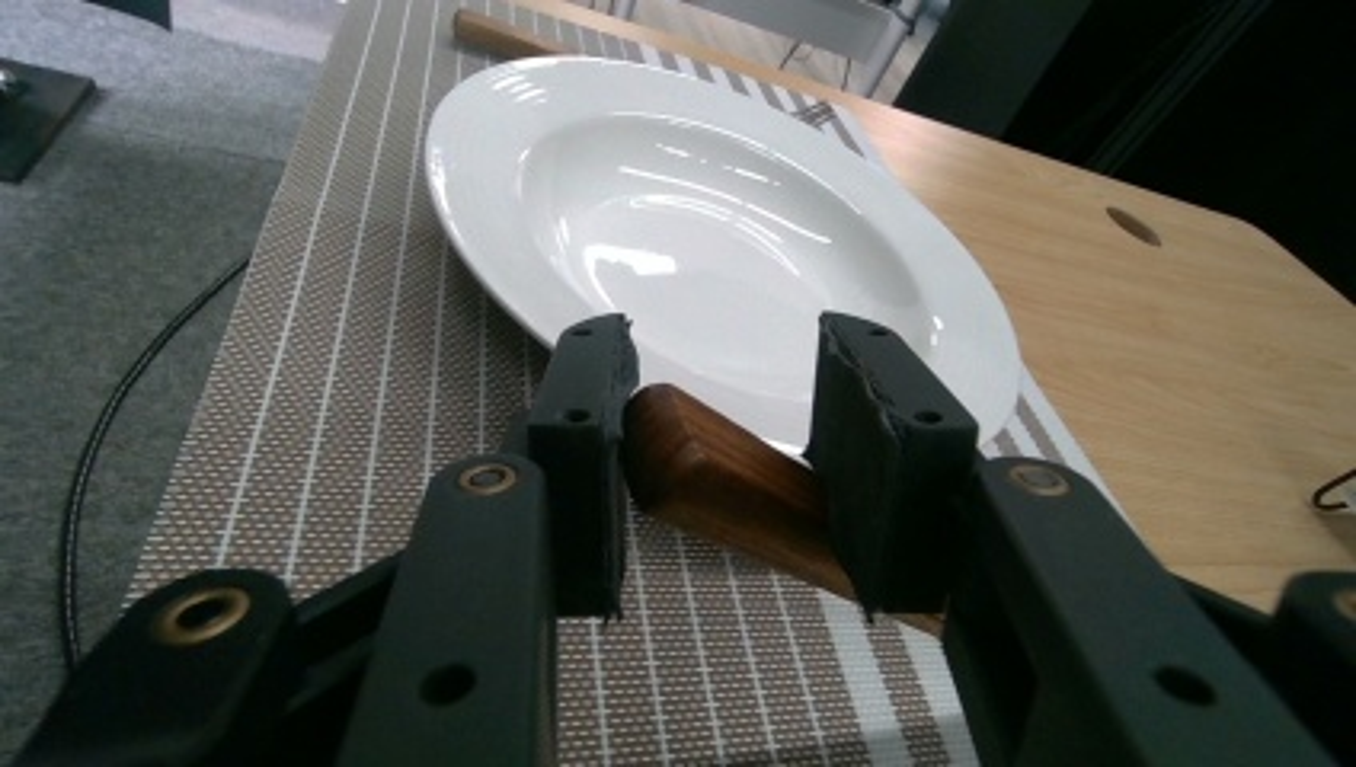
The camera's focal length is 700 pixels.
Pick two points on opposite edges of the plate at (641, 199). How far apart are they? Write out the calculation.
True span: about 20.0 cm
Opposite edges: (433, 124), (1014, 383)
Span in the image = sqrt((1014 - 433)^2 + (383 - 124)^2) = 636 px
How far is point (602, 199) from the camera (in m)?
0.265
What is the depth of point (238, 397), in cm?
16.4
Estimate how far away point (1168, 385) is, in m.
0.357
